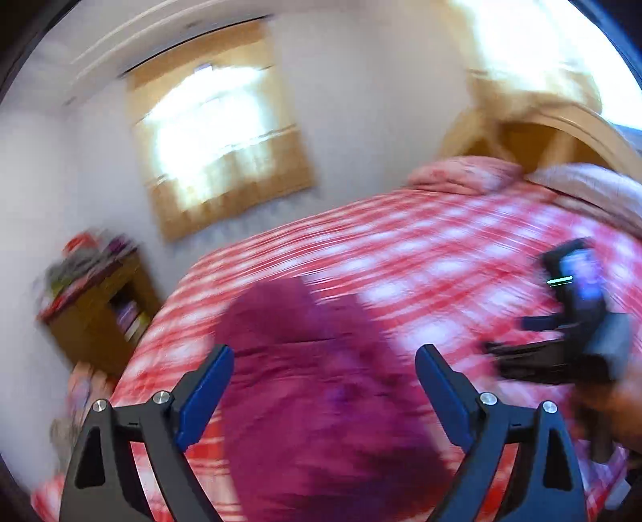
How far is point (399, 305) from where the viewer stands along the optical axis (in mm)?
461

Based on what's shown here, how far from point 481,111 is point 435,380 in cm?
160.3

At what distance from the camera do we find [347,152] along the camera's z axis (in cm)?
208.6

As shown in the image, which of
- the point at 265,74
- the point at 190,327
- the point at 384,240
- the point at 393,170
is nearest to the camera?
the point at 190,327

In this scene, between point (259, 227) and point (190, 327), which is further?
point (259, 227)

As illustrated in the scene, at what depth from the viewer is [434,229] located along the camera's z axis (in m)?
0.73

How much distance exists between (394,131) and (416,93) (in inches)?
22.07

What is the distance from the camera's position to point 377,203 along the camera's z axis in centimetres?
123.9

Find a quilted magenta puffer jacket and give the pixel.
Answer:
[321,394]

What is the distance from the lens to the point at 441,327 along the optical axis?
371 millimetres

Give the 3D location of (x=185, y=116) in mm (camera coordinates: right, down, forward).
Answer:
(-1199, -1397, 1569)

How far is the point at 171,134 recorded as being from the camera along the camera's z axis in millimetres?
1595

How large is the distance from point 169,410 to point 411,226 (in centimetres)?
86.8

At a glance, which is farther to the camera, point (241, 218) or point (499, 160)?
point (241, 218)

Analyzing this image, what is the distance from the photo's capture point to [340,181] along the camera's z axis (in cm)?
218.0

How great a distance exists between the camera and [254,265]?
2.956 ft

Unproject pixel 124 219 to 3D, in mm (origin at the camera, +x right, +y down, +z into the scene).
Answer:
(-1904, -550, 1758)

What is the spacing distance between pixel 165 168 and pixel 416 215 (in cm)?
204.4
